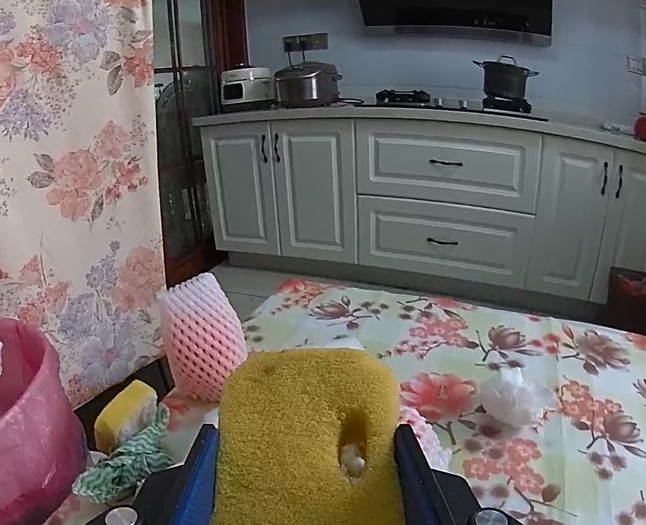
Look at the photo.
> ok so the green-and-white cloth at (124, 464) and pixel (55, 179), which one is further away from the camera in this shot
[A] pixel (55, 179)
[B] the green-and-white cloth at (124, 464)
A
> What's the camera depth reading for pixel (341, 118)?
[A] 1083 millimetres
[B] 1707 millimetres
B
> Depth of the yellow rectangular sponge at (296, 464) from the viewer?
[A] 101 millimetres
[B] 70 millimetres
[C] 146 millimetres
A
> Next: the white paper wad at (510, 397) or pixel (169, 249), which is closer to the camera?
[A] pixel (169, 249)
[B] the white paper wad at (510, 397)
B
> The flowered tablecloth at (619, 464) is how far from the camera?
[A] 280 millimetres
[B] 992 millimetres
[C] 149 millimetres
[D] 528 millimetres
A
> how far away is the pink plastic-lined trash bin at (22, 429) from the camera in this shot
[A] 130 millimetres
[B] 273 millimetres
B
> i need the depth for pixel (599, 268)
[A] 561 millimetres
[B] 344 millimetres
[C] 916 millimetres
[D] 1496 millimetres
D
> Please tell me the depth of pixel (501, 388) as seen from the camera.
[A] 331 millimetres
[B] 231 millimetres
A
